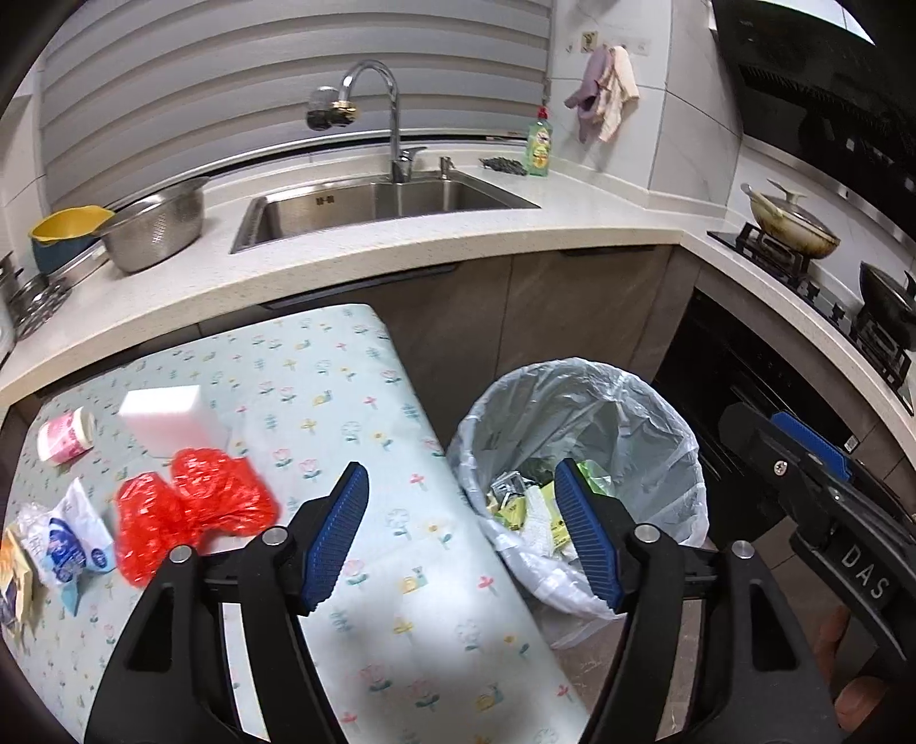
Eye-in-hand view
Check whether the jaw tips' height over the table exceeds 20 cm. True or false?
False.
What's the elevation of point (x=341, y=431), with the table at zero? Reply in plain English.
Its height is 0.0 cm.
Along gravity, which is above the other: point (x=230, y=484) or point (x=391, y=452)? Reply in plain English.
It's point (x=230, y=484).
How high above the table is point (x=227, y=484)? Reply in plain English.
It's 4.1 cm up.
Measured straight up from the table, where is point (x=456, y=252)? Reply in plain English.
Its height is 4.0 cm.
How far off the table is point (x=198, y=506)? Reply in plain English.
It's 4.2 cm up.
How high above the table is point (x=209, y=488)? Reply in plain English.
It's 4.6 cm up.
